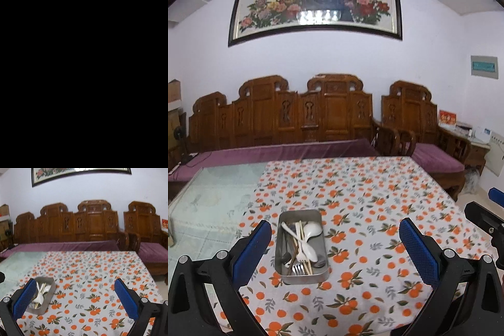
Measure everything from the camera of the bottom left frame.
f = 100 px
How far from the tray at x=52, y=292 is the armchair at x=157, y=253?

114 centimetres

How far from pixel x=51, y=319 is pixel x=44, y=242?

152 centimetres

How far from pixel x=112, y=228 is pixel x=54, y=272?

112 centimetres

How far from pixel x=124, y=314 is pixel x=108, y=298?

11 centimetres

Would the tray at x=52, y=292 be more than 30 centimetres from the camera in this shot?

Yes

